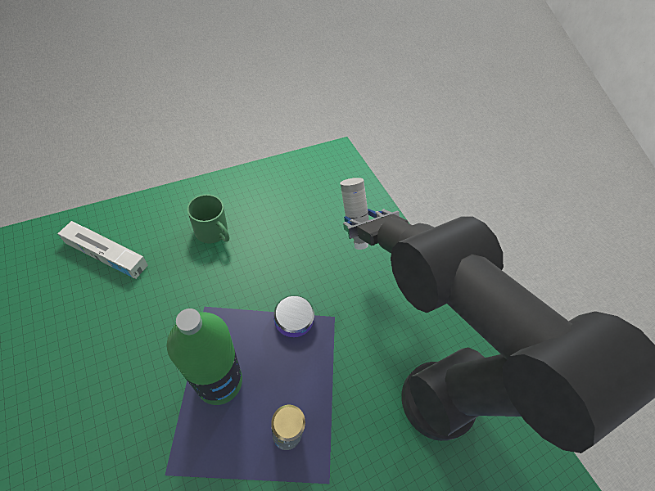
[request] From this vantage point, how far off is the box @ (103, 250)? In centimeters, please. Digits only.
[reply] 84.1
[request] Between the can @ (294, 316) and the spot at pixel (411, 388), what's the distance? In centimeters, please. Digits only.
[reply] 26.8
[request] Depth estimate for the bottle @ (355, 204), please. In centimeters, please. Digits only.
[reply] 77.5
